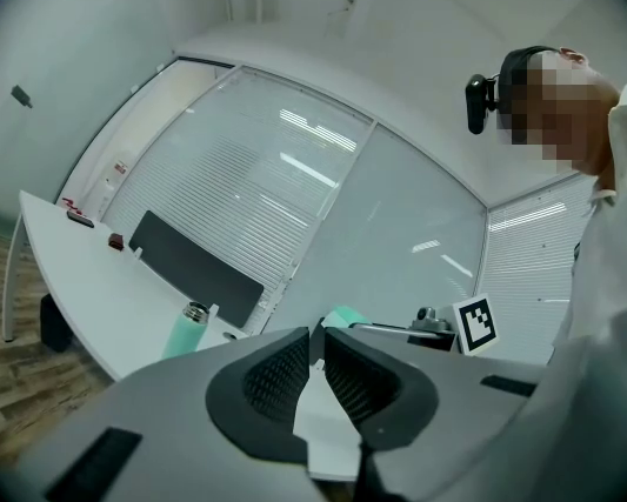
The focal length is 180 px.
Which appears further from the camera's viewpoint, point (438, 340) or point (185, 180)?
point (185, 180)

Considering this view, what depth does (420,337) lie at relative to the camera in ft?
0.531

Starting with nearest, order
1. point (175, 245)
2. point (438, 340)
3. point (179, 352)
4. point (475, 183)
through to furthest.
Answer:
point (438, 340), point (179, 352), point (175, 245), point (475, 183)

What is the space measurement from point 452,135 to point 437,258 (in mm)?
1266

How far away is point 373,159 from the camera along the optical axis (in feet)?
3.522

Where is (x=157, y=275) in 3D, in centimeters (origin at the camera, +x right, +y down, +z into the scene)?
(-80.9, 13.5, 75.1)

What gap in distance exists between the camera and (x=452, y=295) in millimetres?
1018

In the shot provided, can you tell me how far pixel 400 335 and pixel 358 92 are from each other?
1.758m

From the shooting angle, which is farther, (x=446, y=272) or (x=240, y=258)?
(x=446, y=272)

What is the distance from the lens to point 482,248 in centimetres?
112.5

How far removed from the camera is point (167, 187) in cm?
84.9

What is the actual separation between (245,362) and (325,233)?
903 millimetres

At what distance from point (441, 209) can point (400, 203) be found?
14.86 inches

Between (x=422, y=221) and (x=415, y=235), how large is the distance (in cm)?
12.7

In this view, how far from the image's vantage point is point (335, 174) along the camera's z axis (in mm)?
1018

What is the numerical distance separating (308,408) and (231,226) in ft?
2.830

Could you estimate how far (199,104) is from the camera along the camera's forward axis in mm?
953

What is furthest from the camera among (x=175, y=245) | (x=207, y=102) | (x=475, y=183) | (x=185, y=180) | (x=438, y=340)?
(x=475, y=183)

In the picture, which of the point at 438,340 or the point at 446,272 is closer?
the point at 438,340

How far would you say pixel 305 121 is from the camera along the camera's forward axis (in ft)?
3.442

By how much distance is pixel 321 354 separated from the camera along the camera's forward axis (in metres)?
0.828

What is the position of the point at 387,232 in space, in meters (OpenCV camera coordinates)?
(0.442, -0.111, 1.006)

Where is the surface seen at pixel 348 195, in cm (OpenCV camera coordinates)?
(20.8, -32.7, 100.5)
